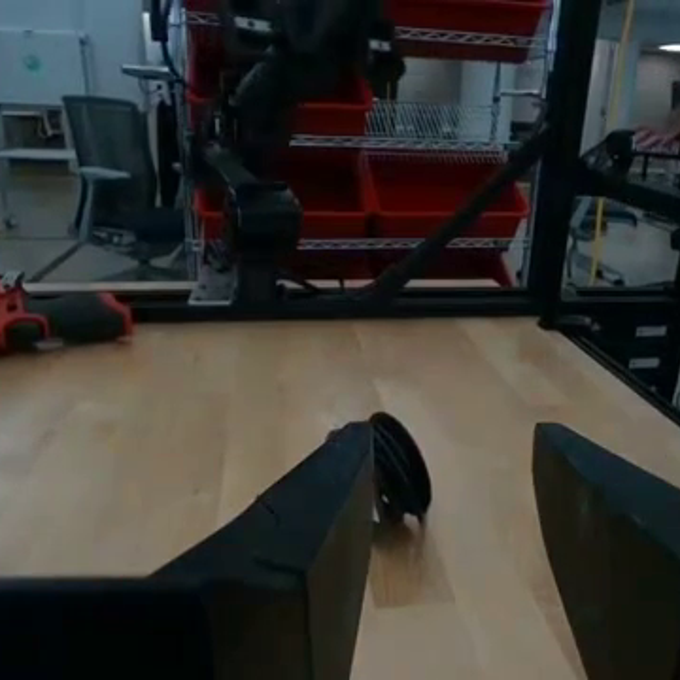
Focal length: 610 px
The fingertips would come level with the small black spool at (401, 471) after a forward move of 222 millimeters.
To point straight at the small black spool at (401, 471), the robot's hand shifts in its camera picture down.
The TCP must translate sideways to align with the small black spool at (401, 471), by 10 millimeters left.
